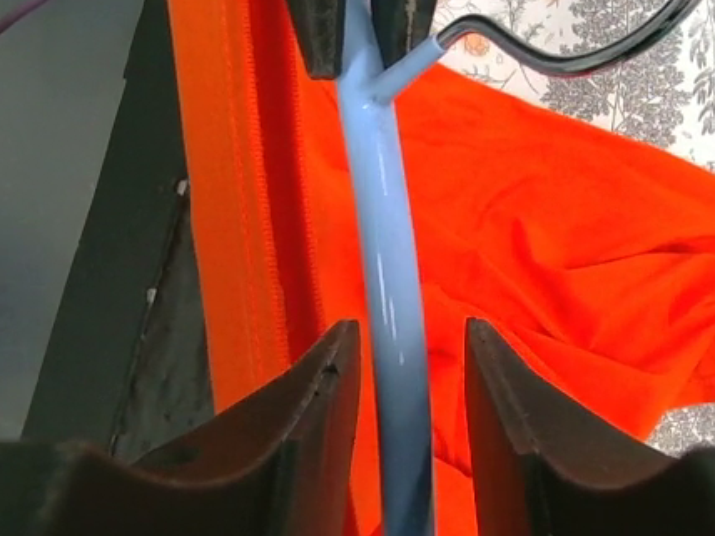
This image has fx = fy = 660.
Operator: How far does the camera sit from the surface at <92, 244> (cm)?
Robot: I'd estimate 44.0 cm.
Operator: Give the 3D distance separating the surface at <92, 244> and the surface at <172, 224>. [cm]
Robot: Somewhere around 5.3 cm.
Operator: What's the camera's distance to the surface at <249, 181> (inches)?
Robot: Somewhere near 6.8 in.
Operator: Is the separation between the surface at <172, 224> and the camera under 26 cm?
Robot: No.
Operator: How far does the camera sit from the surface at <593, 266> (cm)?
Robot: Depth: 39.4 cm.
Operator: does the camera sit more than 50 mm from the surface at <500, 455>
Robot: Yes.
